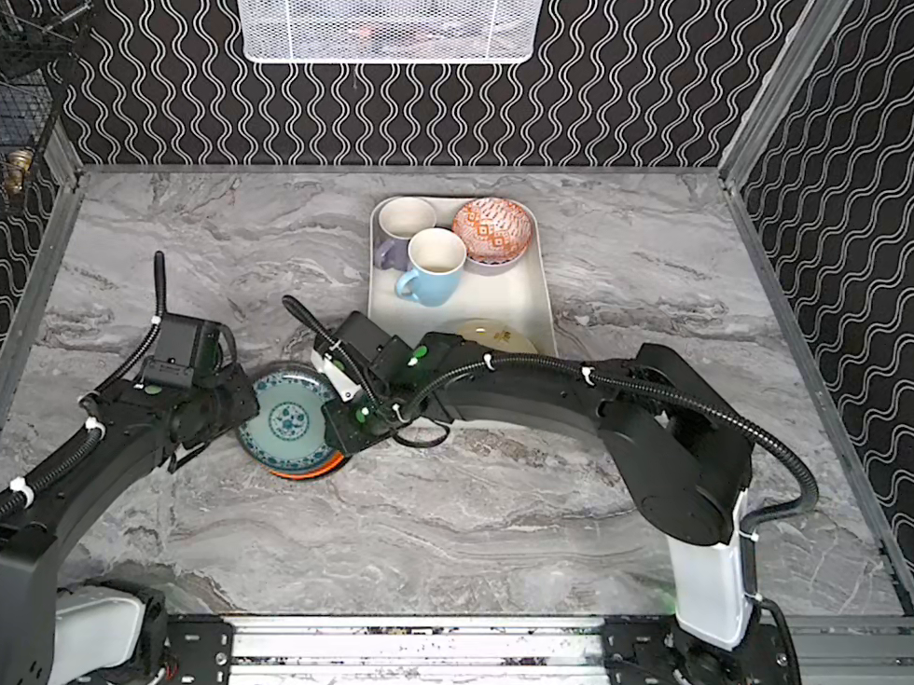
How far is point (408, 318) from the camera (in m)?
1.035
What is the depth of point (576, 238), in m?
1.135
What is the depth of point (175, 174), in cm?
122.0
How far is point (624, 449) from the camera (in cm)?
48.6
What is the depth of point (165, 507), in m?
0.866
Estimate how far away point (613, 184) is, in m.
1.206
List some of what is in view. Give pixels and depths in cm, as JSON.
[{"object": "orange patterned bowl", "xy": [491, 229], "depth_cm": 108.6}, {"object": "lavender mug", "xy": [393, 255], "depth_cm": 105.7}, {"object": "aluminium base rail", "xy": [330, 665], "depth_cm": 76.5}]
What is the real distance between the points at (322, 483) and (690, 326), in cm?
58.6
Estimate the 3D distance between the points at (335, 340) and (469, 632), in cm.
37.8
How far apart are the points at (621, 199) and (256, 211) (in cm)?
62.5
